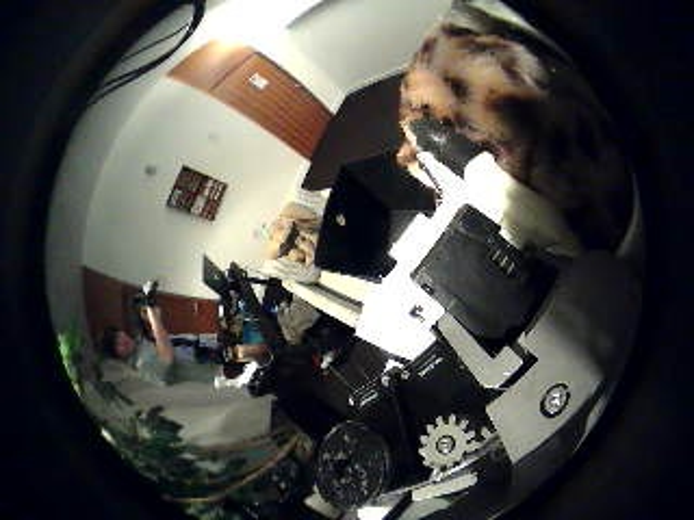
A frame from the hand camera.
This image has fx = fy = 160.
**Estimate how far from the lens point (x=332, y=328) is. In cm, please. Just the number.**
123.1

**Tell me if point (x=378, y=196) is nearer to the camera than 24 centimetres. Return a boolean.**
False

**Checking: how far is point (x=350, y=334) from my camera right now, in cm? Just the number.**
124.4

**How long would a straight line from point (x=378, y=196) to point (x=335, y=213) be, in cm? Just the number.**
19.4

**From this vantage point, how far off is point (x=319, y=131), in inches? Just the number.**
103.5

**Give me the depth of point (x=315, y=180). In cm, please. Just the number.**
237.0

